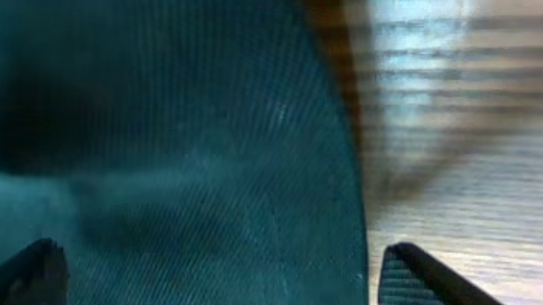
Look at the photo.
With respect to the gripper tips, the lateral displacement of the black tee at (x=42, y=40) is 1.2 inches left.
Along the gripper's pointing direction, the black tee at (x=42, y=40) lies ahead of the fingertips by 0.2 inches.
